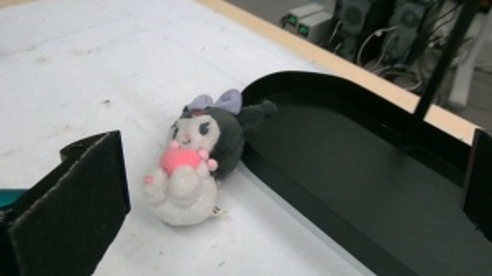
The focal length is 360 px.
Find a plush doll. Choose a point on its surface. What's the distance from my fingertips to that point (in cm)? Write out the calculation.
Where the fingertips would meet: at (283, 150), depth ≈ 11.2 cm
Plush doll: at (214, 125), depth ≈ 28.0 cm
Forward = object depth - fingertip depth = 28.0 - 11.2 = 16.8 cm
Right of the fingertips ≈ -4.1 cm
Down from the fingertips ≈ -0.9 cm
Total distance = sqrt(forward^2 + right^2 + down^2) = sqrt(16.8^2 + (-4.1)^2 + (-0.9)^2) = 17.3 cm
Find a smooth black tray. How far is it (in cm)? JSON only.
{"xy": [373, 186], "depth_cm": 31.9}
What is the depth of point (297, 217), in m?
0.29
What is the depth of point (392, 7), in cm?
163.4
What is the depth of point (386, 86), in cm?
47.9
